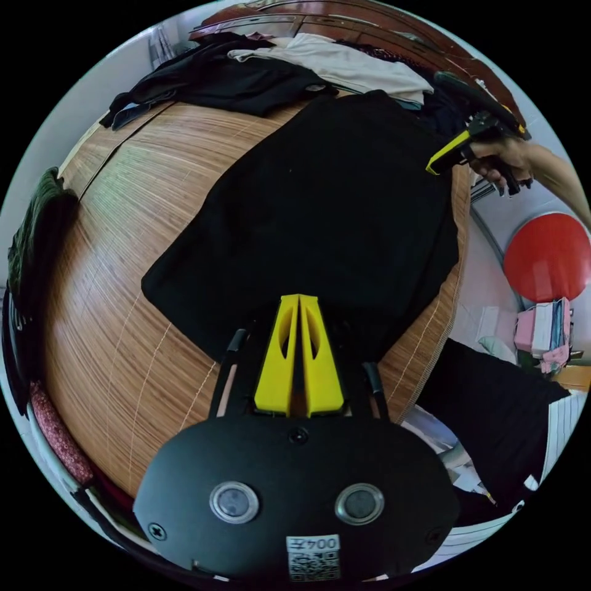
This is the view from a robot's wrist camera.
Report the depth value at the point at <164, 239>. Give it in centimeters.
17.8
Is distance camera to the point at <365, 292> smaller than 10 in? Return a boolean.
true
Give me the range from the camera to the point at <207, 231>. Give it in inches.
6.4
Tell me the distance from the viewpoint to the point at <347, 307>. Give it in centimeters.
17.4
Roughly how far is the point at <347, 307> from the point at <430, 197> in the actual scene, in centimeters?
24.0
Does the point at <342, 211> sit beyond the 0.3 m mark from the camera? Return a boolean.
false
